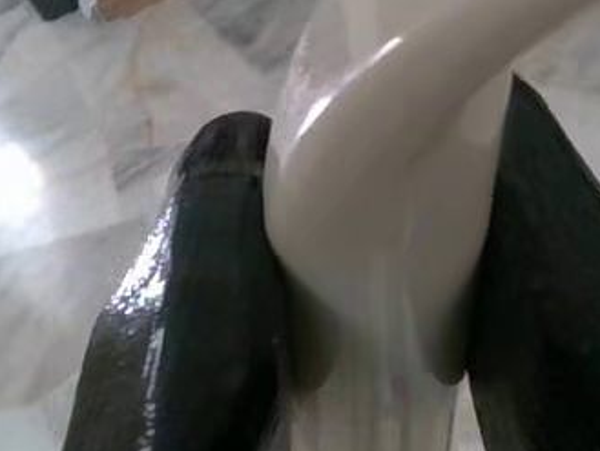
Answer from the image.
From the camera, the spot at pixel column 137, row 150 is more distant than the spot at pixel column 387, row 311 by 122.1cm.
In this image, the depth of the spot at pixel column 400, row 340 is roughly 7.2cm.
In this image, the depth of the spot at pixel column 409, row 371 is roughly 7.8cm.
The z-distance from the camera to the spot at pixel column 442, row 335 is 7.3cm.
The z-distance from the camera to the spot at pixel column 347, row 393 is 8.2cm.
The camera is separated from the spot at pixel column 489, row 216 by 6.5cm.
